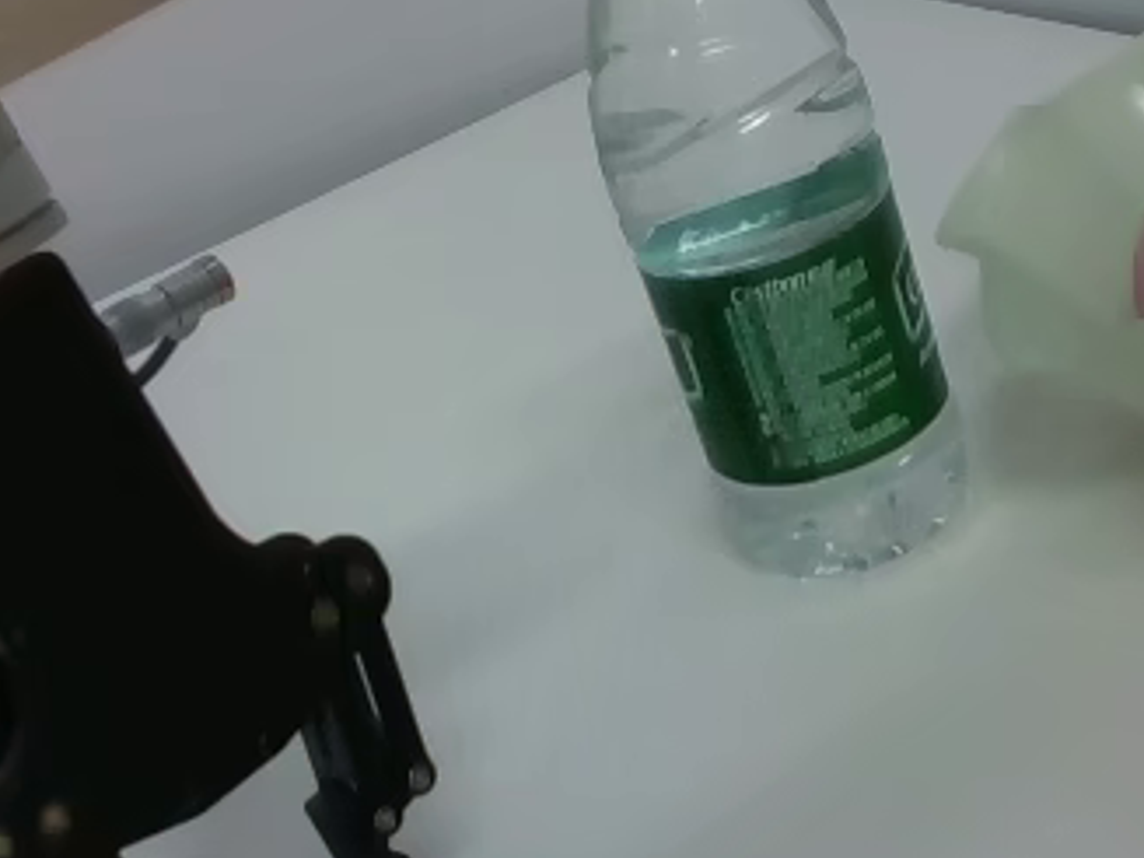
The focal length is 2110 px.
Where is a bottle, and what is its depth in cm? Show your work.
Pixel: (732, 127)
Edges: (621, 213), (873, 129)
Size in pixels = sqrt((873 - 621)^2 + (213 - 129)^2) = 266 px
True size ≈ 5.6 cm
Depth = focal length * true size / size in pixels = 2110 * 5.6 / 266 = 44.4 cm
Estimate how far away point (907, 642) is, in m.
0.46
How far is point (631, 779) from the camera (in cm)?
44.6
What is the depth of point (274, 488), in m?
0.63
